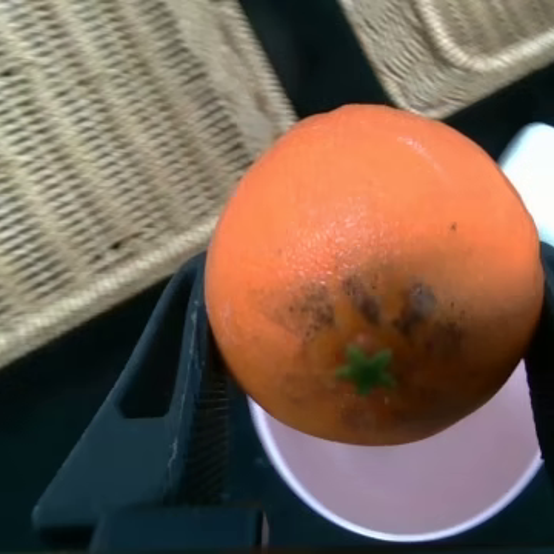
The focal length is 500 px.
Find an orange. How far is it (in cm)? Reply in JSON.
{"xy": [374, 274], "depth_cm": 7.9}
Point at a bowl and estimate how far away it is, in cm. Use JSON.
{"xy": [408, 493], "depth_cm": 22.2}
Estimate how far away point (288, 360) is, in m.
0.083
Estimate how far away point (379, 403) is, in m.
0.086
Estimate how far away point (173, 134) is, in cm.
26.3
